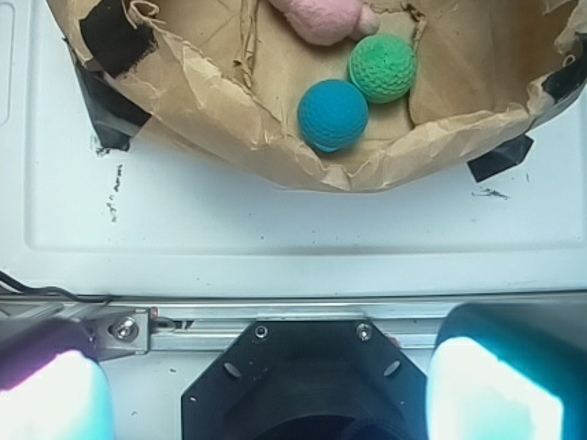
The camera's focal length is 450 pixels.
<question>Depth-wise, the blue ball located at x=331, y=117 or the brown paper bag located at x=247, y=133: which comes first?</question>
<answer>the brown paper bag</answer>
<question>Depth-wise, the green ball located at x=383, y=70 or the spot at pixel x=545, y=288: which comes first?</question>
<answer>the green ball located at x=383, y=70</answer>
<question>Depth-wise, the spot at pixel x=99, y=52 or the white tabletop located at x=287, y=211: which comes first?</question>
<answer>the spot at pixel x=99, y=52</answer>
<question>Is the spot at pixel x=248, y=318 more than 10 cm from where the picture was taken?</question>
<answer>yes</answer>
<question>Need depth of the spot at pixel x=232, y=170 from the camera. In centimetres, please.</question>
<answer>28.0 cm</answer>
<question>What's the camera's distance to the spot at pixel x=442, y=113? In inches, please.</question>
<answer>11.2 in</answer>
